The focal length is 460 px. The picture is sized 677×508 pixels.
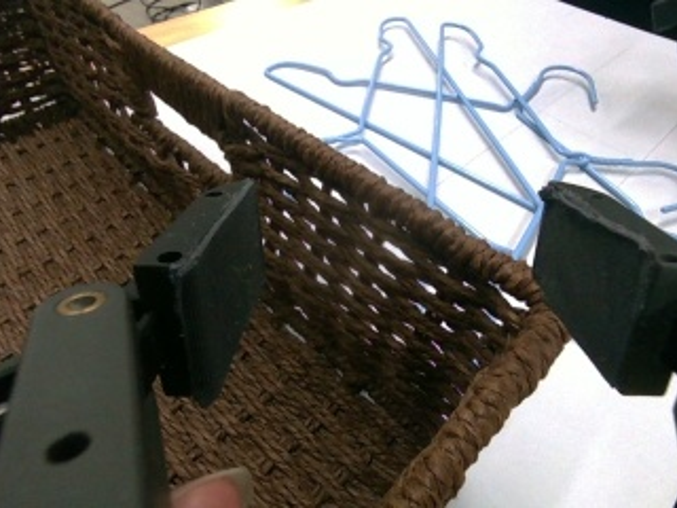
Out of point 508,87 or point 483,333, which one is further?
point 508,87

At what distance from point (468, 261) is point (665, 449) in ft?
0.541

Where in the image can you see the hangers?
(436, 117)

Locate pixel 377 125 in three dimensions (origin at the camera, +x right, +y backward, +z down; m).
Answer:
(0.032, -0.363, -0.101)

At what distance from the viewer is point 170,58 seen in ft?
0.673

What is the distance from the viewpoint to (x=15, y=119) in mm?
341

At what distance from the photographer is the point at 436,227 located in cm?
13.0

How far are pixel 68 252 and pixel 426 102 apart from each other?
290 millimetres

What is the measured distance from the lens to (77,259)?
10.53 inches

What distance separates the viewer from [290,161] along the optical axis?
6.75 inches

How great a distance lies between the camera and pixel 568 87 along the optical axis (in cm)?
41.4

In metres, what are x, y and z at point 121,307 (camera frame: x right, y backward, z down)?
(-0.034, -0.074, 0.009)

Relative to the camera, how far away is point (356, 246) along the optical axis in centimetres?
16.4

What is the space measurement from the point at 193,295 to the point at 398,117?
329mm

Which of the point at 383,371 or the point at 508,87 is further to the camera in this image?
the point at 508,87

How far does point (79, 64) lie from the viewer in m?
0.294

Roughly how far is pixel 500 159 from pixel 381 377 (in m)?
0.216

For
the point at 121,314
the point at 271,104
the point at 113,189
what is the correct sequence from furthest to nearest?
the point at 271,104 → the point at 113,189 → the point at 121,314
